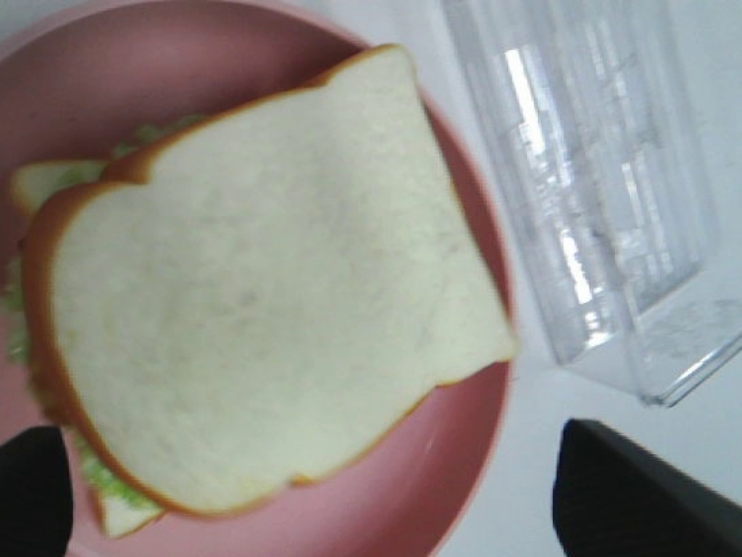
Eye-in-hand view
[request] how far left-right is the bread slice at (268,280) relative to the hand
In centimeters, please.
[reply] left 1.1
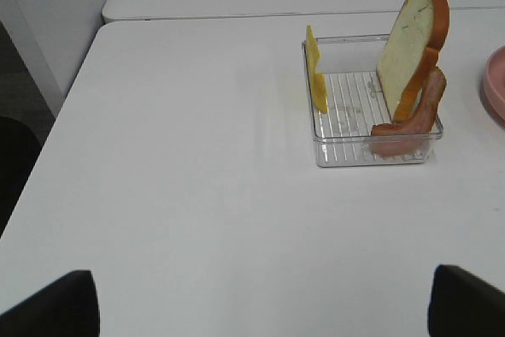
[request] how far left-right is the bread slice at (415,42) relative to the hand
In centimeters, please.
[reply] right 17.3
